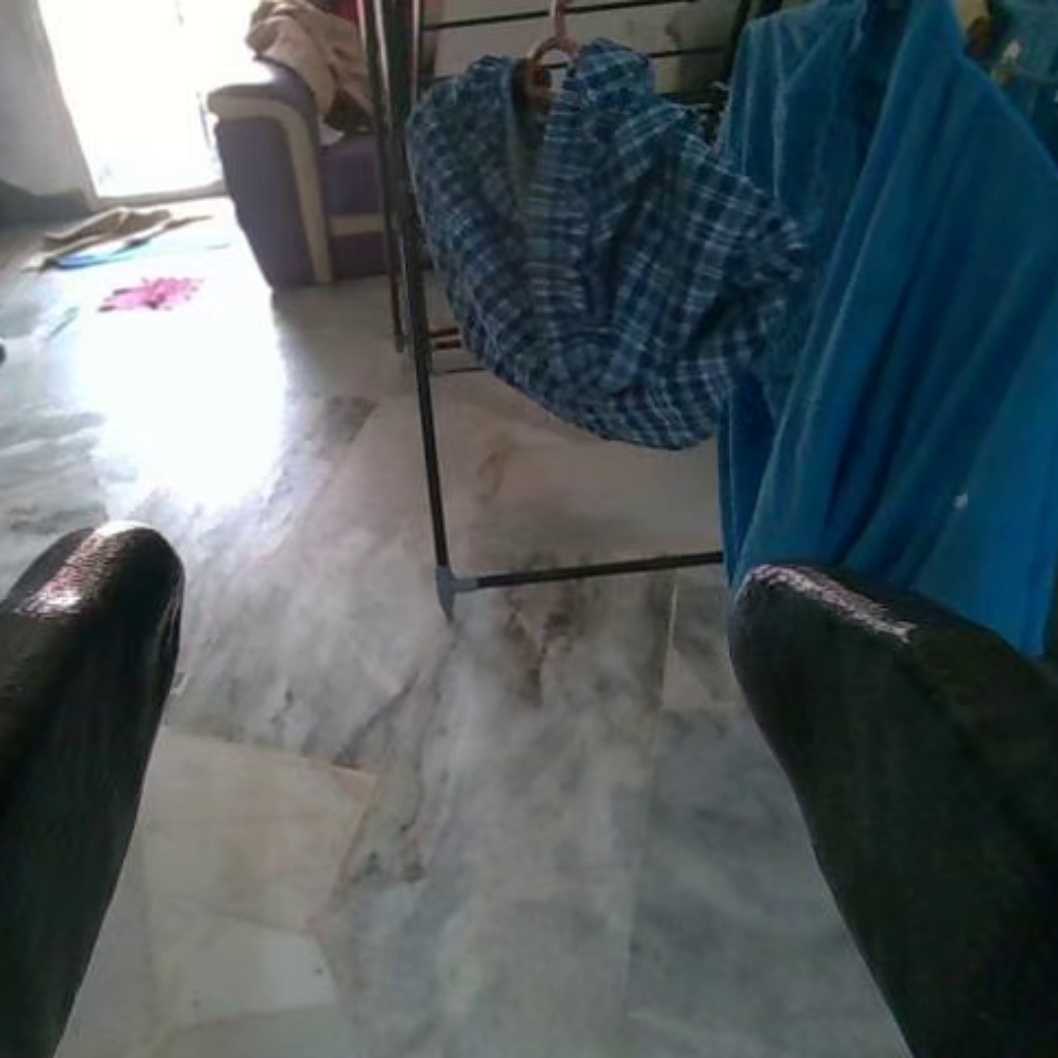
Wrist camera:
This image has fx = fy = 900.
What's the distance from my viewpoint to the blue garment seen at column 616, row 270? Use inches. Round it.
approximately 23 inches
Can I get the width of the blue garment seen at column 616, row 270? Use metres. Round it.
approximately 0.28 metres
